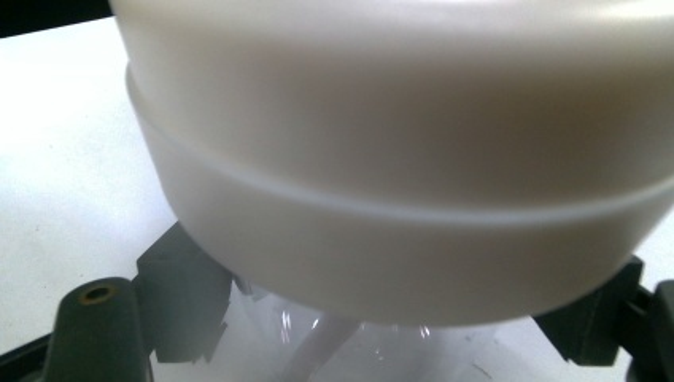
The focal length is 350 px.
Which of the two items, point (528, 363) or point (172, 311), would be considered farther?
point (528, 363)

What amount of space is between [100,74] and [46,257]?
185mm

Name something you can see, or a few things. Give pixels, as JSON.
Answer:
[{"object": "broad white lid", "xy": [398, 159]}, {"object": "clear container", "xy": [342, 344]}]

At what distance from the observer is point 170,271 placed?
68 mm

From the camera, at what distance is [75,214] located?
161 millimetres

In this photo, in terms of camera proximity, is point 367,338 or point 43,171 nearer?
point 367,338

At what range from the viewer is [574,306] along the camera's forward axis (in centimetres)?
7.4

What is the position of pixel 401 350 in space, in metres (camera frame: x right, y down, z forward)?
(0.023, 0.056, 0.121)

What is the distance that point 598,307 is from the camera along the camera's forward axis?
0.070 m

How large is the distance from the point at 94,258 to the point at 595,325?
0.171 metres

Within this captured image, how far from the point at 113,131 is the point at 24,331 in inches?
5.06

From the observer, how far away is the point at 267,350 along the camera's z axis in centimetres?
11.9

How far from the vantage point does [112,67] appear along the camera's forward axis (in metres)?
0.279

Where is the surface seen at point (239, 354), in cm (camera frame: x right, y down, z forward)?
(-3.3, 5.6, 11.8)

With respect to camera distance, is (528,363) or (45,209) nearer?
(528,363)

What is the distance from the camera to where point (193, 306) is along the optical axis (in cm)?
7.2

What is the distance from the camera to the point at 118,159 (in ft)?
0.628

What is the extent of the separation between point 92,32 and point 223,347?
360mm
